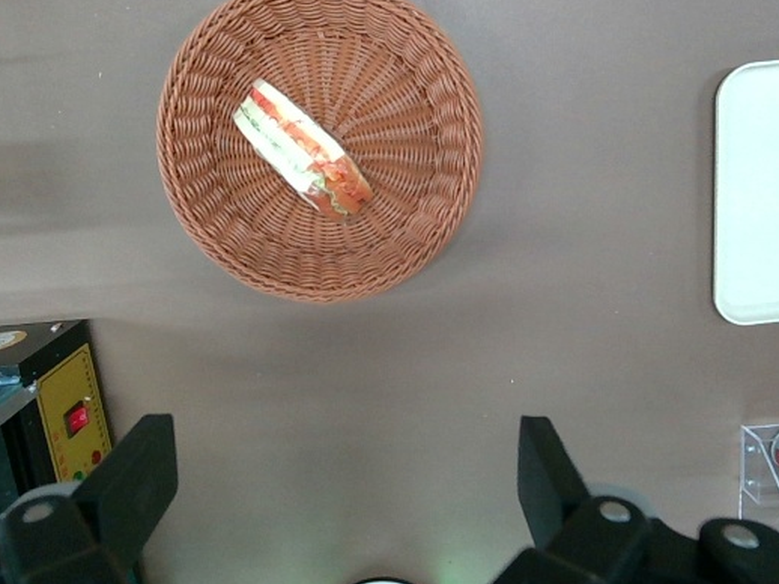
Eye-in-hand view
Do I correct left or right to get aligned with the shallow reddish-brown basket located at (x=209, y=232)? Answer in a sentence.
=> To grasp the shallow reddish-brown basket located at (x=209, y=232), the jaws have to slide left.
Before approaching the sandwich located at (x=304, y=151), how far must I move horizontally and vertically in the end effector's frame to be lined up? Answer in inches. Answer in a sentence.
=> To line the gripper up with the sandwich located at (x=304, y=151) in its own frame, it should move 2.3 in left and 2.8 in up.
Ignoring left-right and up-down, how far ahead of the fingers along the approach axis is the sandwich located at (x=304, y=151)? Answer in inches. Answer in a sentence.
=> The forward offset of the sandwich located at (x=304, y=151) from the gripper's fingertips along the gripper's axis is 12.5 in.
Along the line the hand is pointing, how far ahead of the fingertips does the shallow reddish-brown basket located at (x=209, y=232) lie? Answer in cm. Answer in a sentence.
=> Along where the gripper points, the separation between its tips and the shallow reddish-brown basket located at (x=209, y=232) is 39.2 cm.
